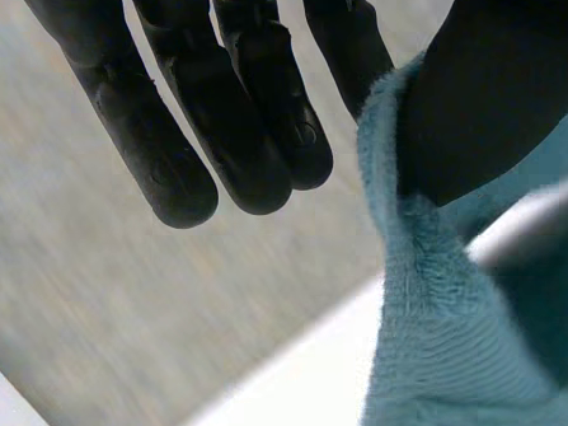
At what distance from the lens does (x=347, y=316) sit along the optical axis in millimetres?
594

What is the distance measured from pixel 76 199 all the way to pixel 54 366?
0.200m

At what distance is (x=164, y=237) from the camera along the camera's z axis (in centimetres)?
60.5

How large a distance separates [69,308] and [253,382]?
9.17 inches

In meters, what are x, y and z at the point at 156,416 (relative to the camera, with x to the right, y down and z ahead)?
(-0.155, 0.250, 0.617)

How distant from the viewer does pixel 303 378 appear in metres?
0.525

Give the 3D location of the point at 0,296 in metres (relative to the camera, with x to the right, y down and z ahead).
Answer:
(-0.323, 0.096, 0.587)

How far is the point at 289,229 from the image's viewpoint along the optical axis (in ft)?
2.046

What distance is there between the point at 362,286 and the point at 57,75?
0.440 m

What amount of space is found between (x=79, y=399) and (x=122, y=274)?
0.524 feet

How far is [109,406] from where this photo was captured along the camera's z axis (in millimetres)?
610

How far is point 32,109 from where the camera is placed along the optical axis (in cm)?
57.9

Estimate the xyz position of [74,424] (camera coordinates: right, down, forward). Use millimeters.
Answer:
(-250, 252, 605)

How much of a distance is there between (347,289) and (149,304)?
245 mm

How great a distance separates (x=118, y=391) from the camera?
2.001ft

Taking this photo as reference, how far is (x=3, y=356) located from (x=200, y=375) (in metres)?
0.225

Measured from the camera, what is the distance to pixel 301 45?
613 mm

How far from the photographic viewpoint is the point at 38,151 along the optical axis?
582mm
